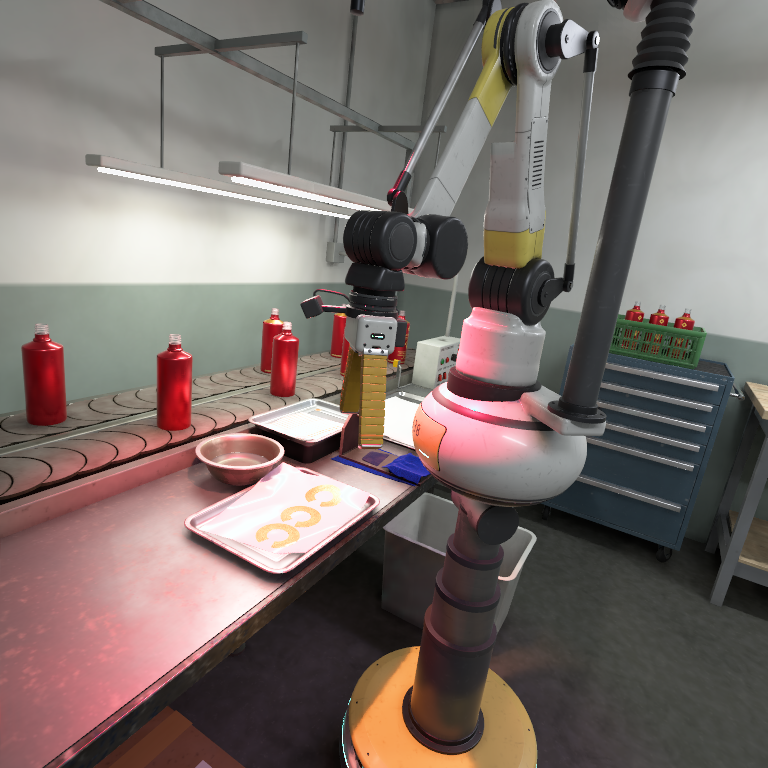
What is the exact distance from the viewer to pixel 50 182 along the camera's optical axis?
141.8 centimetres

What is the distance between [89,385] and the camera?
1.657m

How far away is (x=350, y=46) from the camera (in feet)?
7.754

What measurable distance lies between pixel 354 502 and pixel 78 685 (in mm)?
604

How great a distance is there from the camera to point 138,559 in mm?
865

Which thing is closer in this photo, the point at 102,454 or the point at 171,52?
the point at 102,454

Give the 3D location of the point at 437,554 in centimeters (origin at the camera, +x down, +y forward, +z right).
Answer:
(58.2, 171.0, 18.3)

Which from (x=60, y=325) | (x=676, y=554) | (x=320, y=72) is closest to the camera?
(x=60, y=325)

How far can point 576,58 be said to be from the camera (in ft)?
8.543

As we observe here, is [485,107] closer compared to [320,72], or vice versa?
[485,107]

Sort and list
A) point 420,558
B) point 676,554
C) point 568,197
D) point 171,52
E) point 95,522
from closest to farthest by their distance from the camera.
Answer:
1. point 95,522
2. point 171,52
3. point 420,558
4. point 676,554
5. point 568,197

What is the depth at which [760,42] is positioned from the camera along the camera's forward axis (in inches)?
88.07

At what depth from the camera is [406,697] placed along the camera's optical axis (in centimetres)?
122.7

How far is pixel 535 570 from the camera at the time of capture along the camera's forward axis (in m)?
2.273

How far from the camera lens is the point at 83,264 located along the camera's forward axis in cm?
154.9

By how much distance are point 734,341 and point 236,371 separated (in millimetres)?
2366

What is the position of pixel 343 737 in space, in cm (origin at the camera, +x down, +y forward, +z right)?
(83.6, 118.5, -9.6)

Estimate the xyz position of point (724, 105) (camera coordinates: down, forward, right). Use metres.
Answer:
(-1.299, 2.338, 1.588)

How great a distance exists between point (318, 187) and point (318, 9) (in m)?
1.407

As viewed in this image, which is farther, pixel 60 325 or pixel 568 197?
pixel 568 197

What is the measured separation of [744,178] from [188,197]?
2.471 metres

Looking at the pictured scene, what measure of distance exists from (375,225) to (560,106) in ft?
8.619

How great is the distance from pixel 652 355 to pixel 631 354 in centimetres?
8.8
